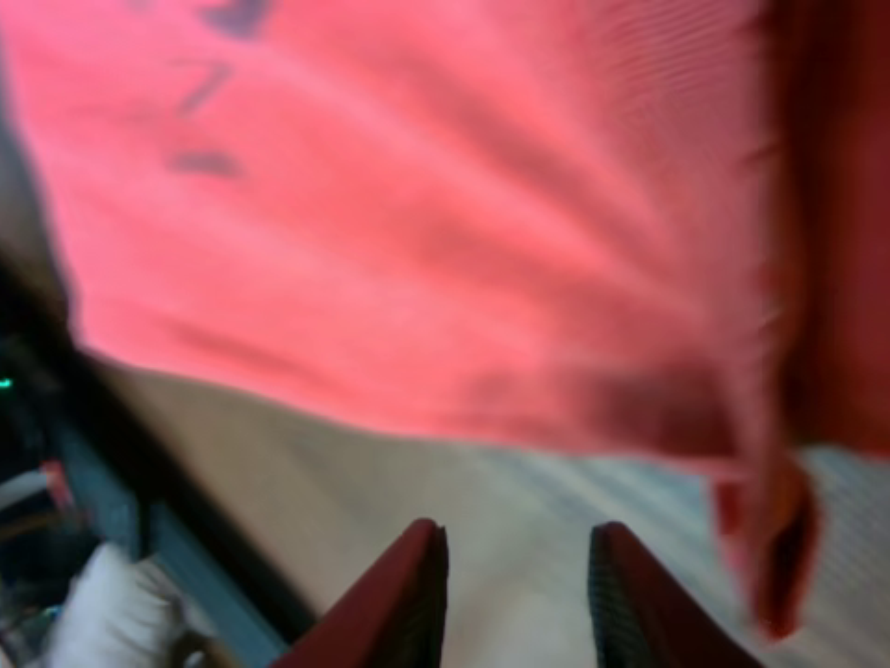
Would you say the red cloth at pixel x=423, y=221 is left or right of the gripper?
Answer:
left
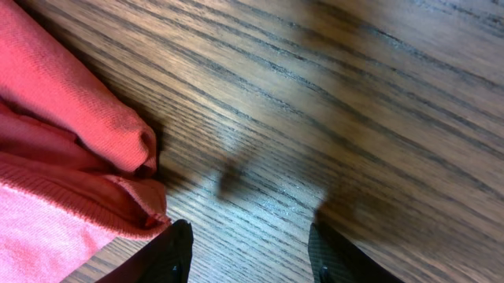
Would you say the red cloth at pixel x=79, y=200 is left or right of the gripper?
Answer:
left
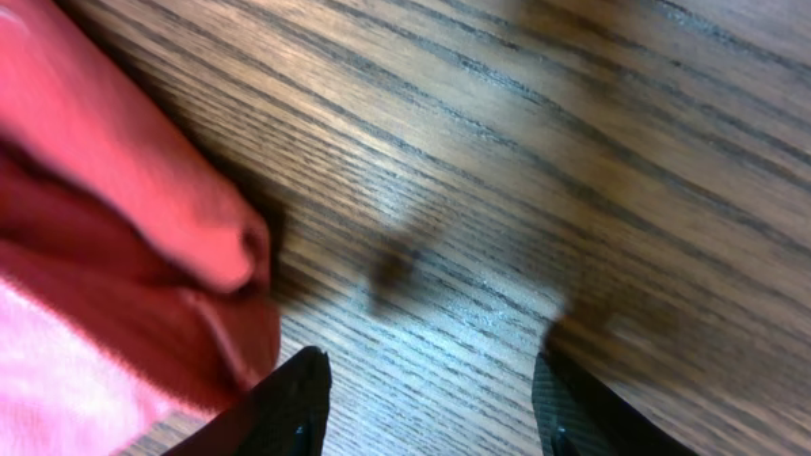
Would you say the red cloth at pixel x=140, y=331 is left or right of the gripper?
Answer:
left
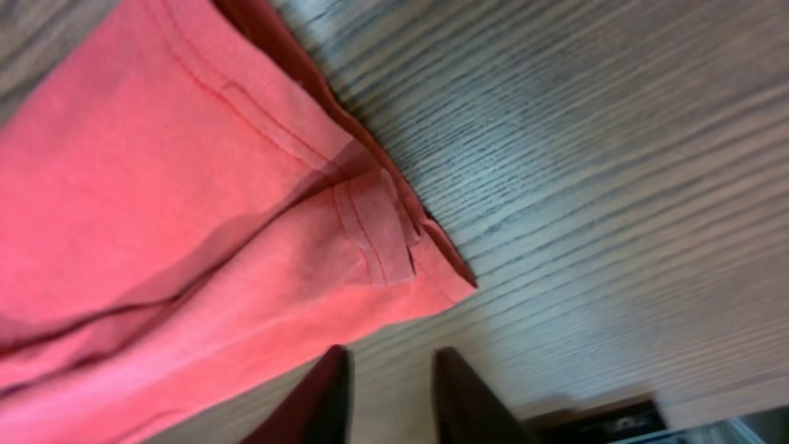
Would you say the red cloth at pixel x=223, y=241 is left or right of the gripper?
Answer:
left
